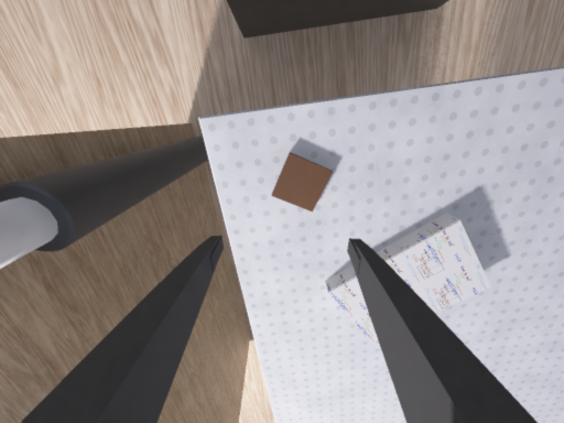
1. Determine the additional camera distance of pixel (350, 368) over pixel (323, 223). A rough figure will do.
12 centimetres, approximately.
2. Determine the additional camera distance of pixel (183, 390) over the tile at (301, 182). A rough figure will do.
38 centimetres, approximately.
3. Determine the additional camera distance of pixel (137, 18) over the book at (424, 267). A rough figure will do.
50 centimetres, approximately.
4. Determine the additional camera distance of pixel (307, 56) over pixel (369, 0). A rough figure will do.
18 centimetres, approximately.
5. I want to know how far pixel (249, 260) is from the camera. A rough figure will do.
That's 31 centimetres.
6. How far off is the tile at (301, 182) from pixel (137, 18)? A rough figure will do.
Looks like 99 centimetres.
